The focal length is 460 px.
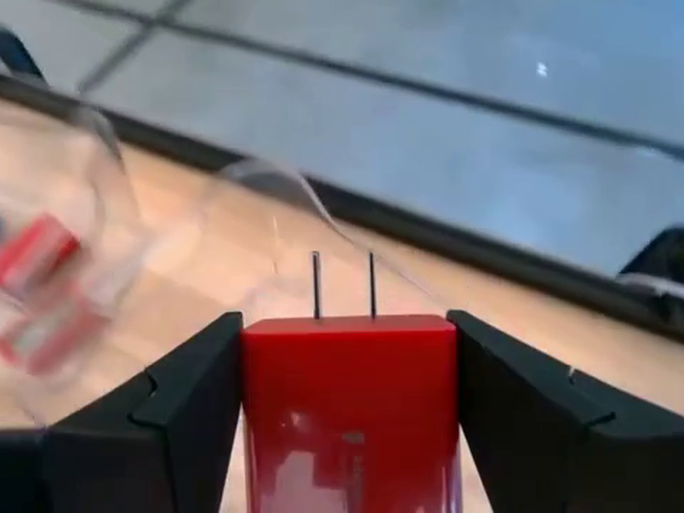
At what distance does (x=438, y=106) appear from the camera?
1.75m

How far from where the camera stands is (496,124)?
1696 millimetres

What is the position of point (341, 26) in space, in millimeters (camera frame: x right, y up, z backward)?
(-5, 1015, -2030)

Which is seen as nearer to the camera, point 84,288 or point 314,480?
point 314,480

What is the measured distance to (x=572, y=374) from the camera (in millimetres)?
76

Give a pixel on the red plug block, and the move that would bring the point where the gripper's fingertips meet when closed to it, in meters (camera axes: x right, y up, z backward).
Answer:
(349,406), offset (0.000, -0.012, 0.016)

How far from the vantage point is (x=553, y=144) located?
5.392ft

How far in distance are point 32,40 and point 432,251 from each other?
237.0cm

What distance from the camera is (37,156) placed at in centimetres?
40.2

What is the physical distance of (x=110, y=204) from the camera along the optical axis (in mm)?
375

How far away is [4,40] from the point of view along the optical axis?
0.45 meters

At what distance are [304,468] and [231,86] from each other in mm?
1896

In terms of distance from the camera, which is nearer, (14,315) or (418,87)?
(14,315)

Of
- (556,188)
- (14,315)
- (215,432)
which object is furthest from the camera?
(556,188)

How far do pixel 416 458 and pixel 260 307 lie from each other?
247mm

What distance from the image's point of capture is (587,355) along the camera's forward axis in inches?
12.43

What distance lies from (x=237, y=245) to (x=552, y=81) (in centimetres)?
184.0

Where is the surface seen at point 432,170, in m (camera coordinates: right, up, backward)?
(0.299, 0.288, -1.569)
